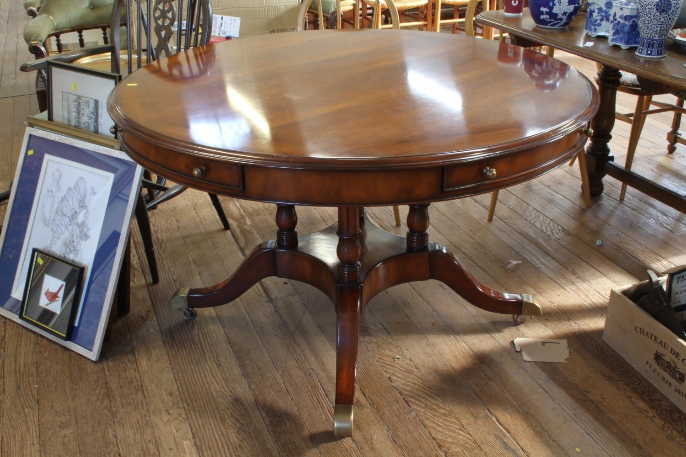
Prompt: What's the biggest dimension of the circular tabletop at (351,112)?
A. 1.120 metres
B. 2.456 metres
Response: A.

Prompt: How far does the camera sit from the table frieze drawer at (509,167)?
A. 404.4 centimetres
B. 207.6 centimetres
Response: B.

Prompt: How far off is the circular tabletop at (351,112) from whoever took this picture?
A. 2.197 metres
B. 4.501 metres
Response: A.

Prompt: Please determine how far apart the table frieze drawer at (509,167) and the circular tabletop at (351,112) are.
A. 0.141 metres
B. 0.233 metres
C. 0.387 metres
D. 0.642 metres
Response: C.

